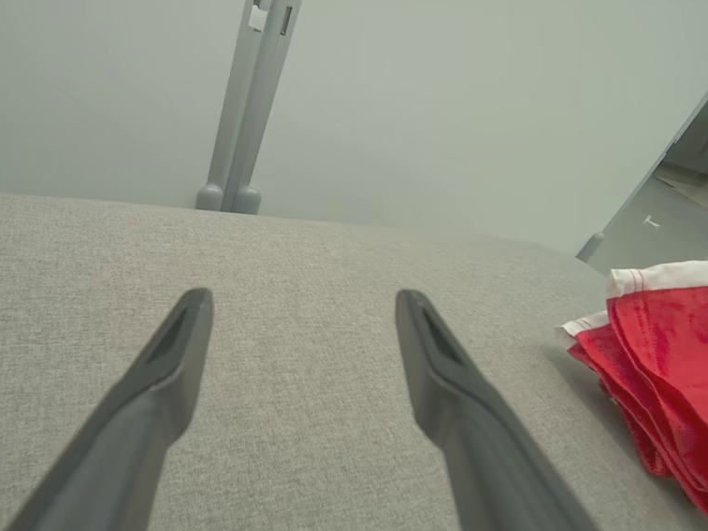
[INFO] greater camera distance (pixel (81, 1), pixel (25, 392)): pixel (81, 1)
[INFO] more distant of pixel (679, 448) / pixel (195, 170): pixel (195, 170)
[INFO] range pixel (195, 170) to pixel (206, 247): 0.379 meters
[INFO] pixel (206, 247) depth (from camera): 0.316 meters
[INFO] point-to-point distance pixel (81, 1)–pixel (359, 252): 0.419 meters
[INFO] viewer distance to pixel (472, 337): 0.340 meters
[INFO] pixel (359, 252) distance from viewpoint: 0.399 meters
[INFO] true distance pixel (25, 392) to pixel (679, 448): 0.352 meters
